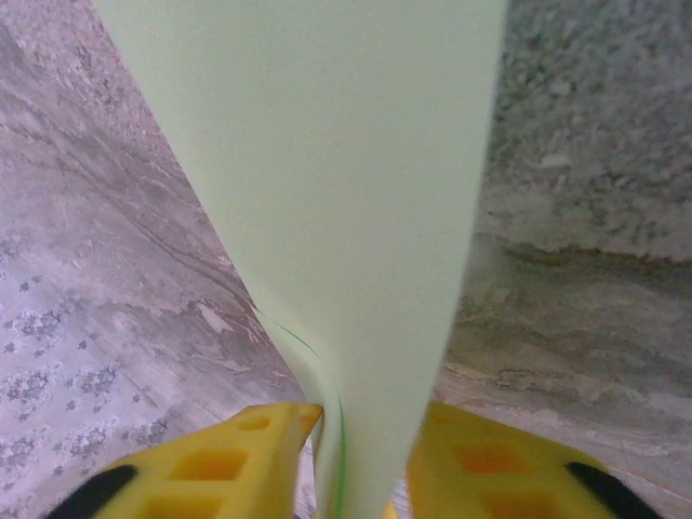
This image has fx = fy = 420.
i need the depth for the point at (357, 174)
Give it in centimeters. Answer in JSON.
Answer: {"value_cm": 7.6}
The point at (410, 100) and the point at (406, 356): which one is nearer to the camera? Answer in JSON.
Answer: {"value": "point at (410, 100)"}
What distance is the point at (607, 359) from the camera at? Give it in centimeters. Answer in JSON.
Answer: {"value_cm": 6.9}
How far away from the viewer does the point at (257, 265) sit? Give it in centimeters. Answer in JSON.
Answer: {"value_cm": 12.4}
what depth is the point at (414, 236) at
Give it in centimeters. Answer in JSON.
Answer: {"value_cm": 7.7}
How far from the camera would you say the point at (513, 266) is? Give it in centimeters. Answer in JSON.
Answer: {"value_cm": 6.9}
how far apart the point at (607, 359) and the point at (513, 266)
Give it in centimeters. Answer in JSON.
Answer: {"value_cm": 2.2}
